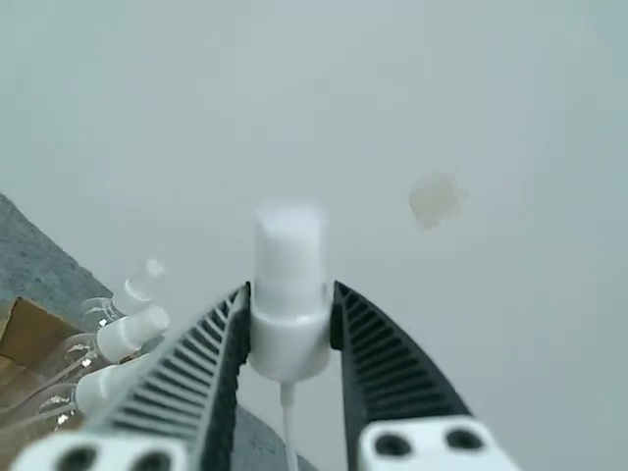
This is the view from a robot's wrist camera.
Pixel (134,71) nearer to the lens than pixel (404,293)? yes
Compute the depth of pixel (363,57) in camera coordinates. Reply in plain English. Relative to the camera, pixel (363,57) sits at a depth of 48.4 cm.
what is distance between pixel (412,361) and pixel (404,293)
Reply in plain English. Measured in 3D, the distance from pixel (412,361) to pixel (404,293) is 49.4 cm.
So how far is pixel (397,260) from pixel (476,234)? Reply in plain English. A string stretched from pixel (397,260) to pixel (476,234) would measure 10.1 cm.
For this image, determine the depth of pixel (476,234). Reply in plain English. Pixel (476,234) is at a depth of 55.1 cm.
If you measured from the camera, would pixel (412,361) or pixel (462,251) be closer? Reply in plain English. Measured from the camera, the closer of pixel (412,361) and pixel (462,251) is pixel (412,361).
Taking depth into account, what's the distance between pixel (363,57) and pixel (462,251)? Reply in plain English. Pixel (363,57) and pixel (462,251) are 26.3 cm apart.
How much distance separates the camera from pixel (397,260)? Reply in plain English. The scene depth at pixel (397,260) is 56.1 cm.
